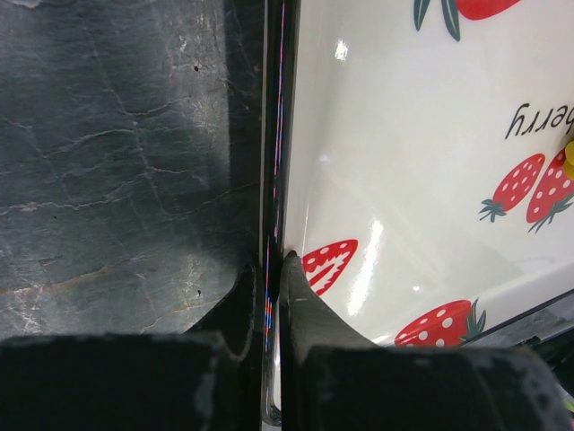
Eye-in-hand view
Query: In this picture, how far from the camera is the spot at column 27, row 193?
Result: 10 centimetres
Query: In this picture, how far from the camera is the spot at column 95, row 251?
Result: 12 centimetres
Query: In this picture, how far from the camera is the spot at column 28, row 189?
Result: 10 centimetres
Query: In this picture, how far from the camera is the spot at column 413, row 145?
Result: 15 centimetres
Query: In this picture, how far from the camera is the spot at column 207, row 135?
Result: 11 centimetres
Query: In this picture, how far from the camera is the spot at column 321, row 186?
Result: 14 centimetres
